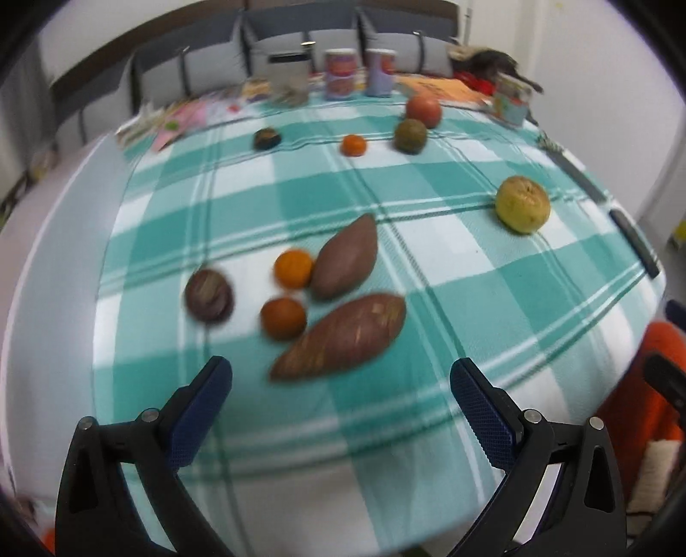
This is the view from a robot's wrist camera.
When the spot at pixel <367, 342> and the spot at pixel <238, 362> are compared by distance to the camera, the closer is the spot at pixel <367, 342>.
When the spot at pixel <209, 230> and the spot at pixel <381, 345> are compared by distance to the camera, the closer is the spot at pixel <381, 345>.
When the spot at pixel <438, 437> and the spot at pixel <481, 279> are compared by distance to the camera, the closer is the spot at pixel <438, 437>.
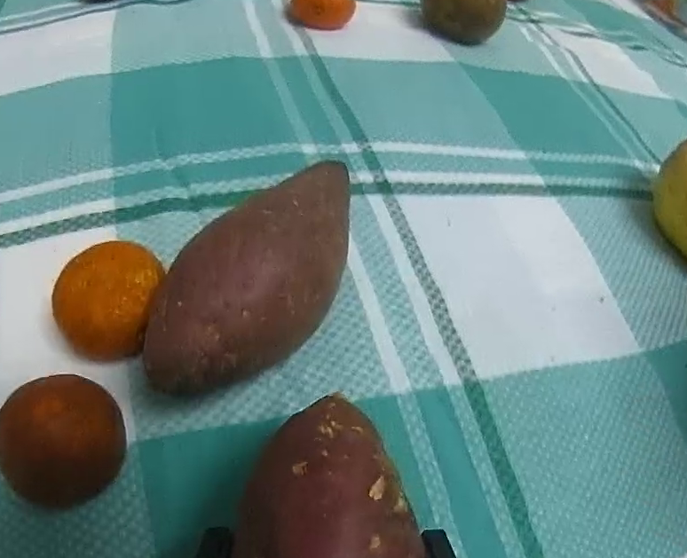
When the spot at pixel <410, 197> and the spot at pixel <265, 290> are compared by distance to the camera, the closer is the spot at pixel <265, 290>.
When the spot at pixel <206, 325> and the spot at pixel <41, 251> are compared by distance to the camera, the closer is the spot at pixel <206, 325>.
When the spot at pixel <623, 354> and the spot at pixel <667, 201> are compared by distance to the camera, the closer is the spot at pixel <623, 354>.
